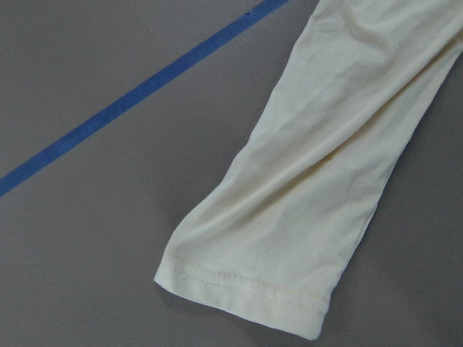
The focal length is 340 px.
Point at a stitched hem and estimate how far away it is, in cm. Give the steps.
Position in the image: (291, 312)
Endpoints: (158, 269), (322, 321)
Apparent size = √((322 − 158)² + (321 − 269)²) = 172 px
Real size ≈ 9.2 cm
Depth = focal length × real size ÷ apparent size = 340 × 9.2 ÷ 172 = 18.2 cm
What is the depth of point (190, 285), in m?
0.185
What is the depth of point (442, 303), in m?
0.192
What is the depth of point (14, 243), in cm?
19.6
